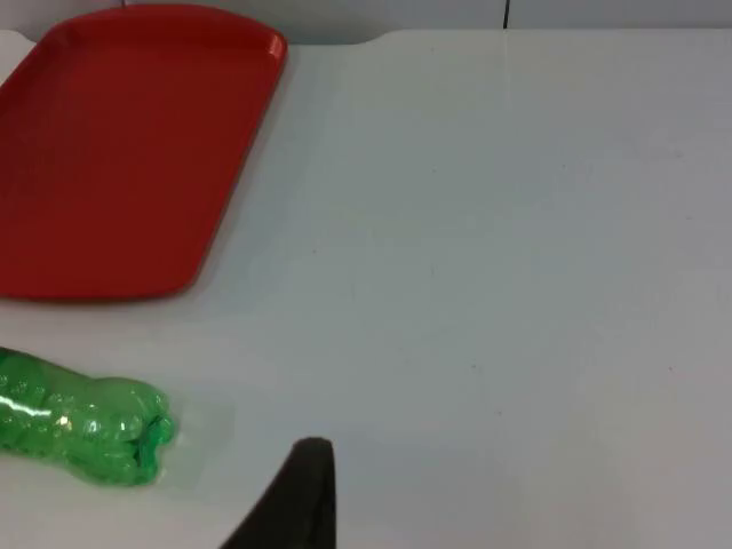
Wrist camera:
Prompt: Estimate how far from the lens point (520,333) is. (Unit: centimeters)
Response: About 47.5cm.

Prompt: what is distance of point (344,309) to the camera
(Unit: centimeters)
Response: 49.4cm, roughly.

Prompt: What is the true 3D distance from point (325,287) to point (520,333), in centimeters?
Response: About 14.3cm.

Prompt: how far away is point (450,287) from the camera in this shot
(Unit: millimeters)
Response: It's about 503mm away.

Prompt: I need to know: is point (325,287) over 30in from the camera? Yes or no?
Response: No.

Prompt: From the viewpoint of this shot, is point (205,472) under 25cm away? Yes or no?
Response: No.

